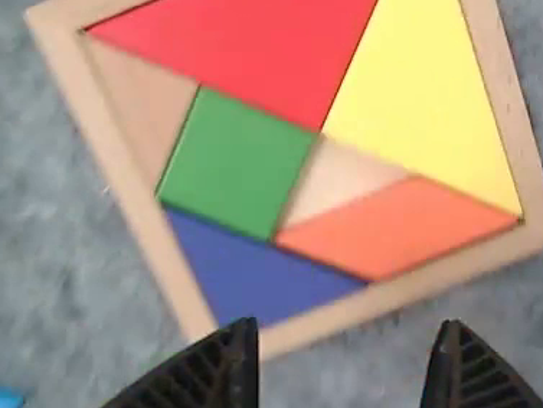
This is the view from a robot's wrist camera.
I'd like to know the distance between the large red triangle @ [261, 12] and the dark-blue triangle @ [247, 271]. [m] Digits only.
0.078
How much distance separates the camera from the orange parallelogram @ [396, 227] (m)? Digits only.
0.211
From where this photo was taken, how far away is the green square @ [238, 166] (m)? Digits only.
0.201
